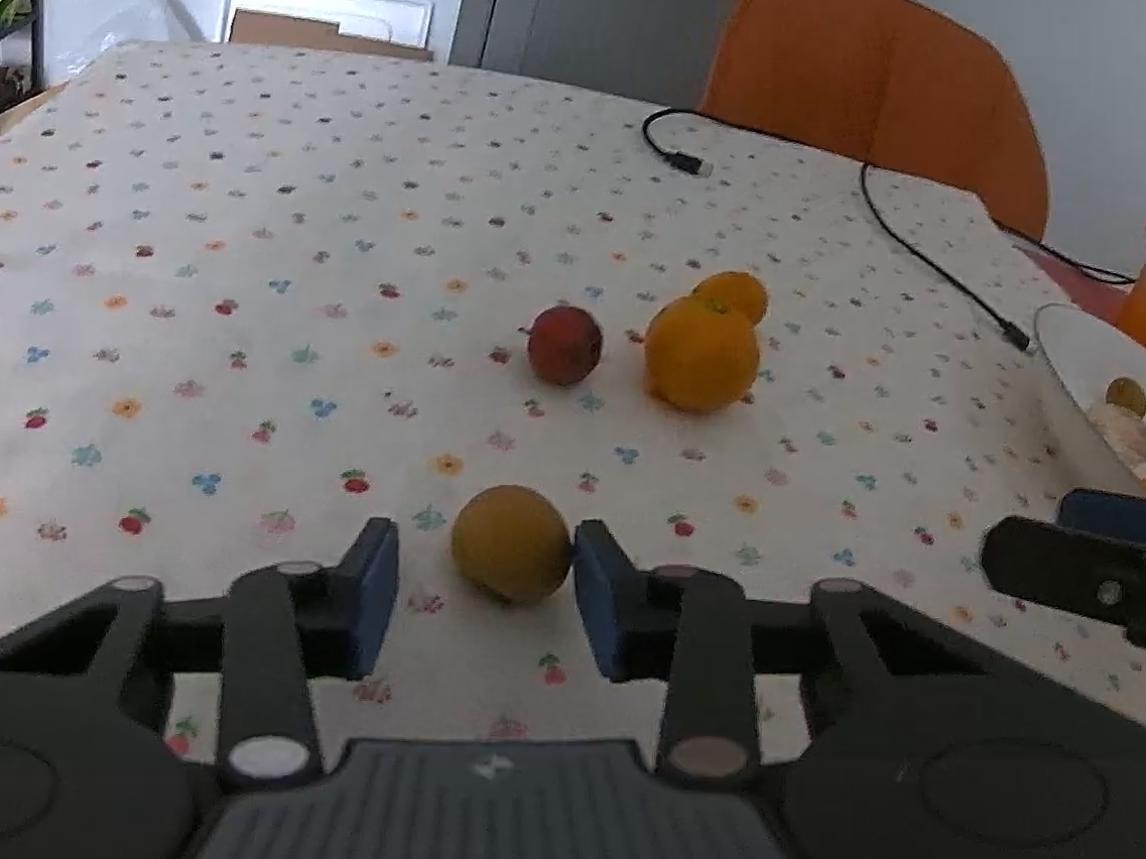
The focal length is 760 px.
How far is the brownish round fruit at (567, 339) from me, looking through this camera?

229mm.

Can you estimate how wide the brownish round fruit at (567, 339) actually is?

23mm.

